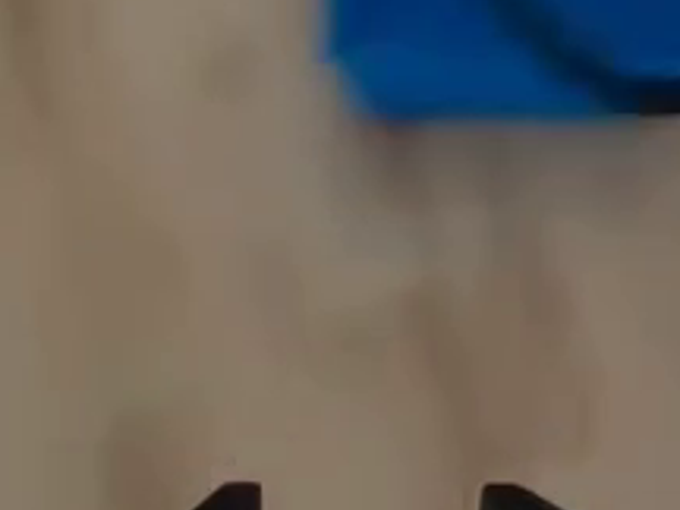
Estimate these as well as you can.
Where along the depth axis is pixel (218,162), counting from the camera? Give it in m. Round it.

0.42

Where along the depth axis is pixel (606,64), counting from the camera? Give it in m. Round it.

0.41

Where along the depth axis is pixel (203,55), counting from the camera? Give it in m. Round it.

0.44

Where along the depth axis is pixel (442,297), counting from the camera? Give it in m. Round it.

0.40

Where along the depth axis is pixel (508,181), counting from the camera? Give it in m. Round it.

0.42

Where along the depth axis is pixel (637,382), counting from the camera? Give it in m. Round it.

0.39

